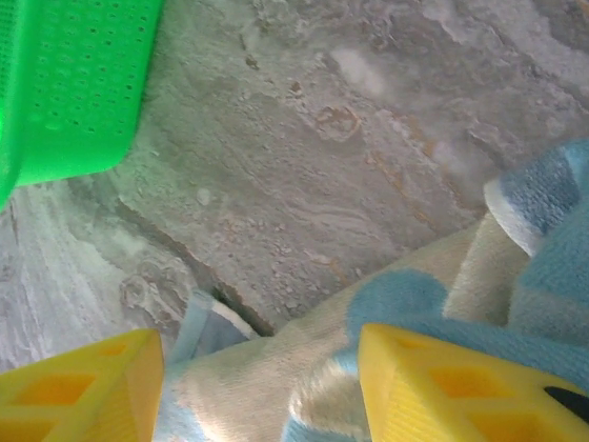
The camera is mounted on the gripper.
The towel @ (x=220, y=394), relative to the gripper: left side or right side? From what I can see, left.
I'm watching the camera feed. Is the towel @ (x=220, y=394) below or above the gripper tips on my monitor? In the image, the towel @ (x=220, y=394) is below the gripper tips.
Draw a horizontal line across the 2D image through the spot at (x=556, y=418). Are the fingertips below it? No.
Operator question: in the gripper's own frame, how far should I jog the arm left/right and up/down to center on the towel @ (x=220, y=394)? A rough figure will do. To center the towel @ (x=220, y=394) on the tool axis, the gripper moves 0.02 m to the left and 0.09 m down.
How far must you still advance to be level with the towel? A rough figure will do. 0.06 m.
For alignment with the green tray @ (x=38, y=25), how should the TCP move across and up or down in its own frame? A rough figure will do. You'd move 0.10 m to the left and 0.06 m up.
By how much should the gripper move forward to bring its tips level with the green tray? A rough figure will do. Around 0.13 m to go.
